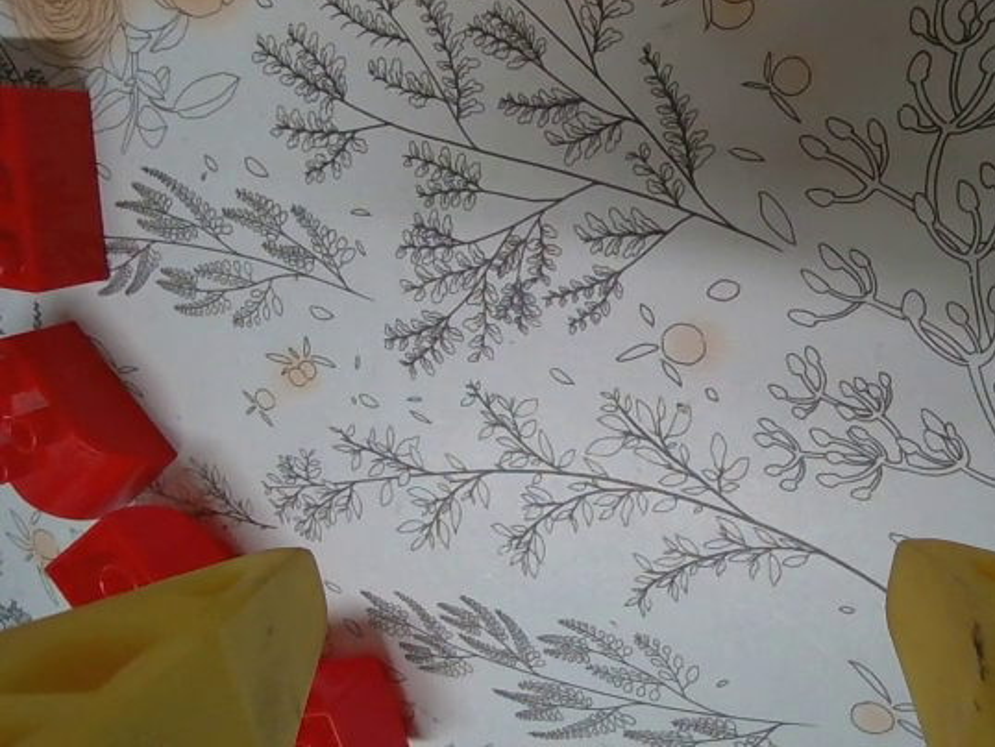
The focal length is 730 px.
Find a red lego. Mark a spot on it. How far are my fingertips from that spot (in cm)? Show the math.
Where the fingertips would meet: pixel (606, 577), depth ≈ 9.3 cm
Red lego: pixel (50, 215), depth ≈ 17.2 cm
Forward = object depth - fingertip depth = 17.2 - 9.3 = 7.9 cm
Right of the fingertips ≈ -13.3 cm
Down from the fingertips ≈ -5.7 cm
Straight-line distance = √(forward² + right² + down²) = √(7.9² + (-13.3)² + (-5.7)²) = 16.5 cm
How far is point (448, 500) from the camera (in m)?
0.17
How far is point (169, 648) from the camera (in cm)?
6.6
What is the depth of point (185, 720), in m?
0.07
